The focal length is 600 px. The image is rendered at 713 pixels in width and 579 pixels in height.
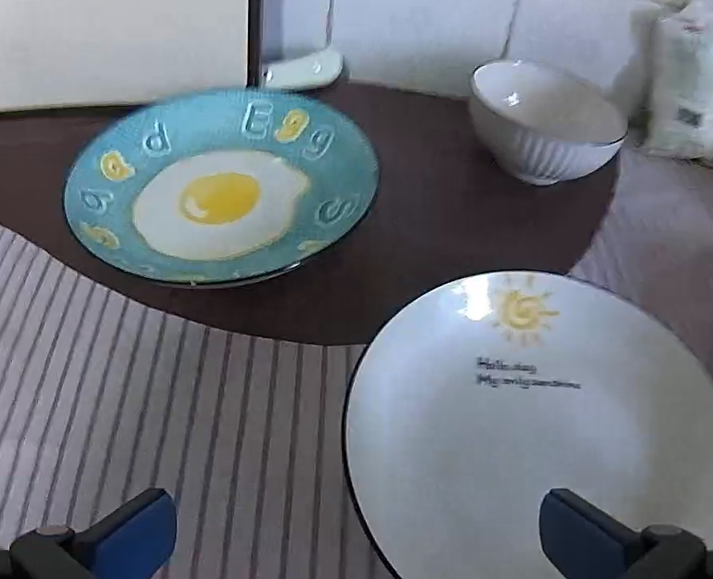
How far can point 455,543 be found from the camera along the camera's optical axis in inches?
9.35

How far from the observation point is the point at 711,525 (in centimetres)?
22.9

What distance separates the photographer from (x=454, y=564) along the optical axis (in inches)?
9.00

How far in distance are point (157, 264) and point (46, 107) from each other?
23.8 centimetres

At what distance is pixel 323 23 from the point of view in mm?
472

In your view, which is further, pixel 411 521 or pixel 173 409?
pixel 173 409

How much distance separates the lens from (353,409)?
9.90 inches

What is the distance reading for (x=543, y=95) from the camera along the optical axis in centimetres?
44.4

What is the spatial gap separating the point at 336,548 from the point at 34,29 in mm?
438

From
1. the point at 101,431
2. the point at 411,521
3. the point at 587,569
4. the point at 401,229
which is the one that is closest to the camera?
the point at 587,569

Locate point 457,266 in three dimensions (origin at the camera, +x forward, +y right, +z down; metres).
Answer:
(0.358, 0.060, -0.015)

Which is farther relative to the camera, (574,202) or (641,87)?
(641,87)

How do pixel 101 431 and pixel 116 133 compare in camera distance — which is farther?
pixel 116 133

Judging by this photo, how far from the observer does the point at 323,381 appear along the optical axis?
0.295 m

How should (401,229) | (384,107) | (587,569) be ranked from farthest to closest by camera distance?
(384,107)
(401,229)
(587,569)

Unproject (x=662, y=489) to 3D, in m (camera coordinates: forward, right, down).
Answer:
(0.257, 0.152, 0.094)

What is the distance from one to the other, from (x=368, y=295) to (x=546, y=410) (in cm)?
11.5

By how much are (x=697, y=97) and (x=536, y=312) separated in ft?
0.959

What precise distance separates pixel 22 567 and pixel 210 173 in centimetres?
34.1

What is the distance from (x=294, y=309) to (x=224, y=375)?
2.17 inches

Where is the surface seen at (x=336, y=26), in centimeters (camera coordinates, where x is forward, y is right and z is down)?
(47.3, -1.6, -22.2)

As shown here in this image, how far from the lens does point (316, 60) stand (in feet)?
1.521

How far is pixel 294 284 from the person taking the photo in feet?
1.101
